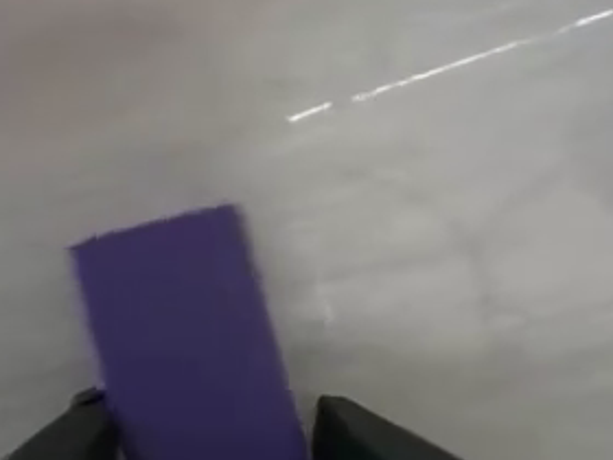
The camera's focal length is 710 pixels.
> So how far away from us is the long purple block near (217, 437) in this picture? (in cm)
8.9cm.
> camera to the surface at (458, 139) distance pls
(in cm)
12.1cm.
> How far is the surface at (156, 106) from where the picture was taken? (in cm)
11.1cm.
> I want to know how far the surface at (401, 106) is from the camera. (in cm)
11.9cm.
> So how far is the long purple block near (217, 437) from the surface at (458, 139)? (in cm)
6.2cm.
> Depth order question: does the surface at (117, 384) come after the surface at (230, 9) going away from the camera?
No.
> Work out how far the surface at (7, 292) is from the camera's viewpoint. (in cm)
10.4cm.
> What depth would a depth sensor at the camera report for the surface at (447, 189)? (in cm)
12.0cm.
